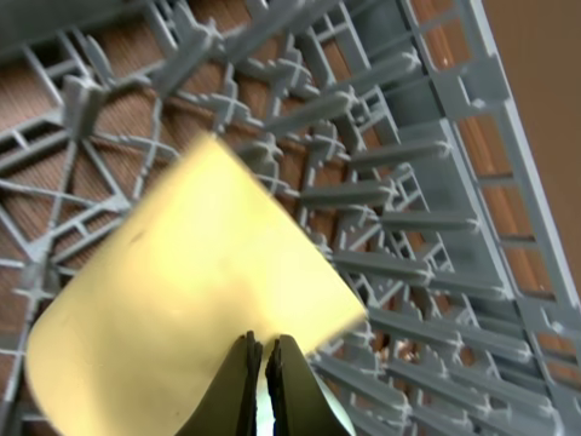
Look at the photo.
Between point x=456, y=156 and point x=76, y=55, which is nearer the lens? Answer in a sentence.
Answer: The nearer one is point x=76, y=55.
Between point x=22, y=105 and point x=570, y=258, which is nearer the lens? Answer in a sentence.
Answer: The nearer one is point x=22, y=105.
Between point x=396, y=159 and point x=110, y=144, which is nearer the lens? Answer in a sentence.
Answer: The nearer one is point x=110, y=144.
depth from camera for point x=541, y=314
Answer in centimetres. Answer in a sentence.
Answer: It's roughly 31.8 cm from the lens.
Please determine how far apart point x=541, y=314 and point x=110, y=144 are. Answer in centimetres. Answer in a sentence.
Answer: It comes to 33.7 cm.
